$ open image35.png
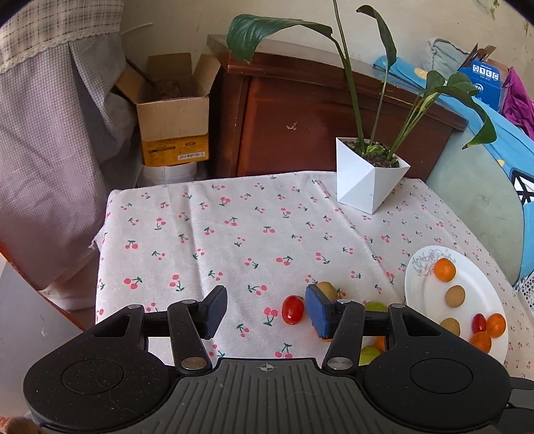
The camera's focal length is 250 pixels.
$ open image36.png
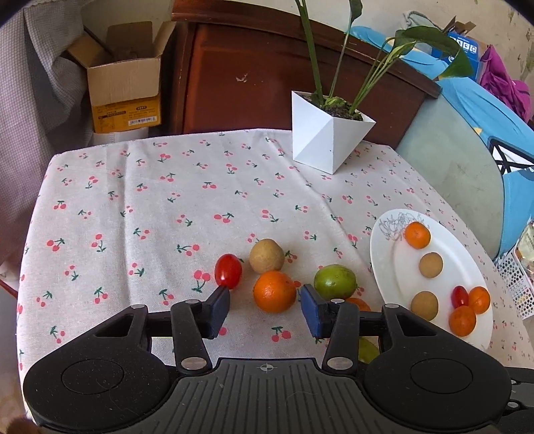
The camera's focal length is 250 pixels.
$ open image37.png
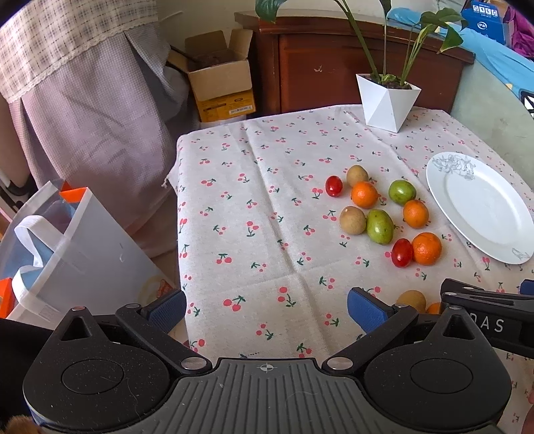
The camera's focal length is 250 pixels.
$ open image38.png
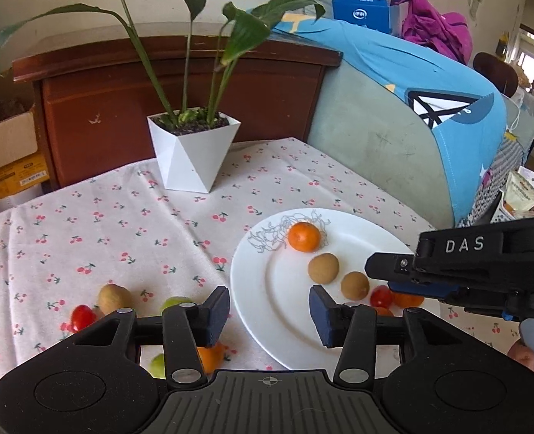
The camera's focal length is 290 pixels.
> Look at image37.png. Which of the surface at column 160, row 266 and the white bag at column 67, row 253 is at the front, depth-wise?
The white bag at column 67, row 253, I think.
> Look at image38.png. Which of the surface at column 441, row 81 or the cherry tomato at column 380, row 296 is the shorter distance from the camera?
Closer: the cherry tomato at column 380, row 296
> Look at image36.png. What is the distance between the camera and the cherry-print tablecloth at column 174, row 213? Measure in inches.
Around 8.2 in.
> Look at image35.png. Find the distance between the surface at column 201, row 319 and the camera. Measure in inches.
Estimated at 3.7 in.
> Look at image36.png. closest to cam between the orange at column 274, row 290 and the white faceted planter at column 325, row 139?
The orange sits closer.
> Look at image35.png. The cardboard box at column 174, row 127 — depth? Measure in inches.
Its depth is about 15.0 in.
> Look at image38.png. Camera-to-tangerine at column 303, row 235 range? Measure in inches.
It's roughly 10.6 in from the lens.
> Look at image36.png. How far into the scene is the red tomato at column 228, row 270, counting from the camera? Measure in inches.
Approximately 6.6 in.
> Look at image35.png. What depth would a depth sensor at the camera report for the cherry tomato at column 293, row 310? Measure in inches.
Looks like 8.0 in.
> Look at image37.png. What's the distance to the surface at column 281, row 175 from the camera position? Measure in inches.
Roughly 11.6 in.
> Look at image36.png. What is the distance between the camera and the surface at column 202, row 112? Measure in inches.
The depth is 11.3 in.
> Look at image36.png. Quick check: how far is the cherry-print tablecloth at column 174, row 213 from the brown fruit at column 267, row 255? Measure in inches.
3.7 in
